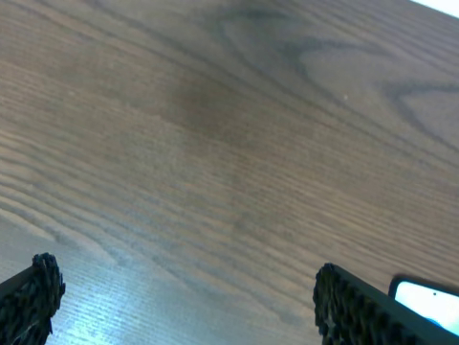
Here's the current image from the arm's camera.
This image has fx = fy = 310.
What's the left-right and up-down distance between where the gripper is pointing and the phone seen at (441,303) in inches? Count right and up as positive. [9.3, -6.4]
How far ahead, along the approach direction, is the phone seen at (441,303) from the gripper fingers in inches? 5.3
